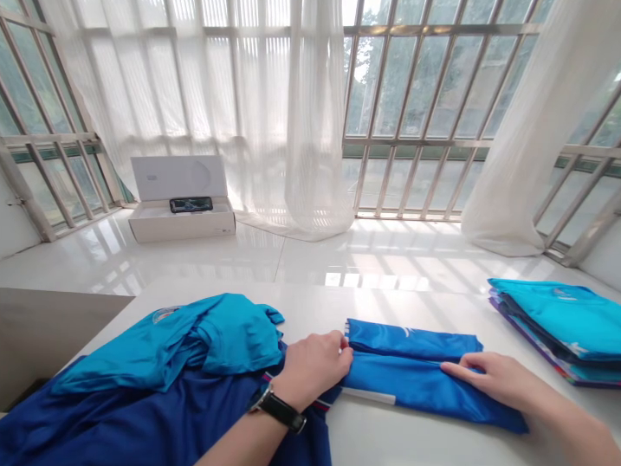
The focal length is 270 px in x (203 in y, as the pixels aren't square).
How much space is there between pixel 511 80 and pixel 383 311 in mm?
1037

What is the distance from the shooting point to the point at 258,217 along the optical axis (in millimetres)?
1178

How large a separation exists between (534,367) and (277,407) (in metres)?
0.409

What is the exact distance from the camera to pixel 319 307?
144.7 cm

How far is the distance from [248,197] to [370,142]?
1.902 feet

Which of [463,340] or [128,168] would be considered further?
[128,168]

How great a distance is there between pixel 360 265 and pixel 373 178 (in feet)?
1.774

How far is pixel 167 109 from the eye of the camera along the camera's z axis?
0.967 metres

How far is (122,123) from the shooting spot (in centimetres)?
99.0

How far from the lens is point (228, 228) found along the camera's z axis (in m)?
0.996

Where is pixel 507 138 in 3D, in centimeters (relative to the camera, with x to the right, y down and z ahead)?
(63.1, -40.3, 90.7)

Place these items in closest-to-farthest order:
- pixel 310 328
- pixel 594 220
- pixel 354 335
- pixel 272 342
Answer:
pixel 272 342 → pixel 354 335 → pixel 594 220 → pixel 310 328

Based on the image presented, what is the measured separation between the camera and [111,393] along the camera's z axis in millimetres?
321

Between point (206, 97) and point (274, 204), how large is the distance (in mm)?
557

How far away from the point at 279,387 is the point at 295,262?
1.013 metres

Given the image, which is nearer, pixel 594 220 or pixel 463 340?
pixel 463 340

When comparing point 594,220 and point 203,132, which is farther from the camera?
point 203,132

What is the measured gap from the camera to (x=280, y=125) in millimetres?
964

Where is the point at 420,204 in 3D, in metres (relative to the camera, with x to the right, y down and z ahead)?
(0.477, -0.168, 1.215)

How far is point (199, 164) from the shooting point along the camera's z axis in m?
1.064

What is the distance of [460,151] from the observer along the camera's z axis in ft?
3.627

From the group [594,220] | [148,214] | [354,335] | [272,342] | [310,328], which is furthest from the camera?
[310,328]

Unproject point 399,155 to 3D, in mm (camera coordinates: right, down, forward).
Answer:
(347, -404, 1082)
